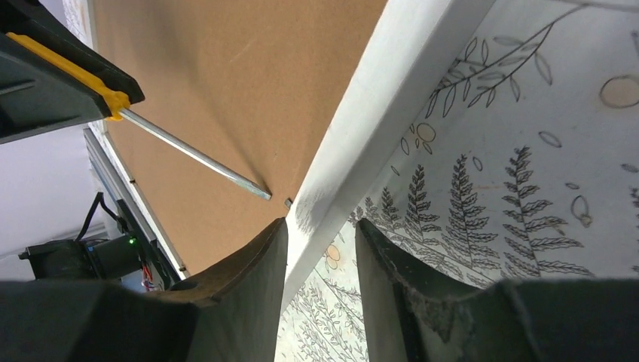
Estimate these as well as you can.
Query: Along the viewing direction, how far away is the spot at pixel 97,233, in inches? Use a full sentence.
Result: From the lens, the spot at pixel 97,233 is about 25.8 in away.
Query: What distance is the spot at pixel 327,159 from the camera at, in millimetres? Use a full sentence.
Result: The z-distance from the camera to the spot at pixel 327,159 is 133 mm.
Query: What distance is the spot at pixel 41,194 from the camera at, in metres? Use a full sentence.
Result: The estimated depth of the spot at pixel 41,194 from the camera is 0.688 m.
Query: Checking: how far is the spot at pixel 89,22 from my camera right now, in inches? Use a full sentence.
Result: Seen from the camera, the spot at pixel 89,22 lies at a depth of 12.7 in.
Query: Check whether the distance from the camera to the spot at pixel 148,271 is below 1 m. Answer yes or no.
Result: Yes
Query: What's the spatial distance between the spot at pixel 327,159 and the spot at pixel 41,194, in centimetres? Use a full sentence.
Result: The direct distance between the spot at pixel 327,159 and the spot at pixel 41,194 works out to 82.0 cm.
